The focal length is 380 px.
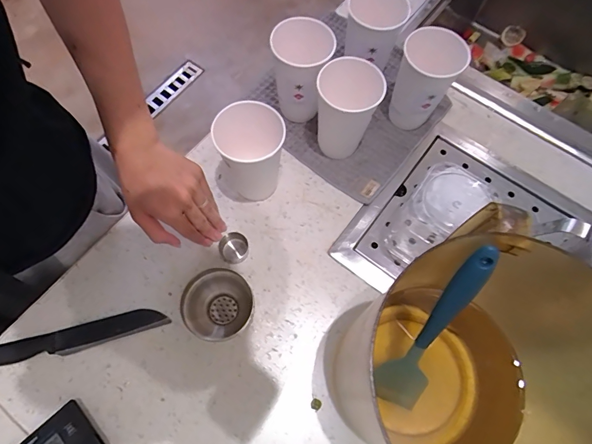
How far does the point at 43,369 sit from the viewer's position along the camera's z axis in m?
0.470

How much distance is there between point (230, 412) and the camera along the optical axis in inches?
18.13

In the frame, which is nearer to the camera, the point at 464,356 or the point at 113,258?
the point at 464,356

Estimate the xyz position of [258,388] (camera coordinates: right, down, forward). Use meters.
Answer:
(-0.046, 0.207, 0.471)

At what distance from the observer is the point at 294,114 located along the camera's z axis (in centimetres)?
58.9

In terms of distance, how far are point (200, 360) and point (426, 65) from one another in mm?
472

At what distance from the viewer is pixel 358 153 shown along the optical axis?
589 mm

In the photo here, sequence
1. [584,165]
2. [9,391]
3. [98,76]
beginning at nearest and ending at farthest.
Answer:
1. [98,76]
2. [9,391]
3. [584,165]

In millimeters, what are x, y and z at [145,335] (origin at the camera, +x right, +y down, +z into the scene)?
(-194, 147, 490)

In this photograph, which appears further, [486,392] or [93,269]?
[93,269]

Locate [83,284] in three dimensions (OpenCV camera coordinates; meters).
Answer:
(-0.287, 0.084, 0.514)

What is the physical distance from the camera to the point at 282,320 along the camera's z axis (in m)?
0.502

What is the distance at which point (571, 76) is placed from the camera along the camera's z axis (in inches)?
40.00

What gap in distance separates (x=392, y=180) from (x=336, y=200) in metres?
0.093

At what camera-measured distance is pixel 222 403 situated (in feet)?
1.522

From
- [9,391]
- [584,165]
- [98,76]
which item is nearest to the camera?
[98,76]

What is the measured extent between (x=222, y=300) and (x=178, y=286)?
0.070 m

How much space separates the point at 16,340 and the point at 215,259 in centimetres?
26.4

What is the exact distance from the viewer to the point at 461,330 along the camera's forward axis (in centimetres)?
45.1

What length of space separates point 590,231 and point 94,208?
570 millimetres

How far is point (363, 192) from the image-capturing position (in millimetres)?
570

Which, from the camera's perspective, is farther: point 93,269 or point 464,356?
point 93,269

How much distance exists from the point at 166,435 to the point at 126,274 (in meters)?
0.211
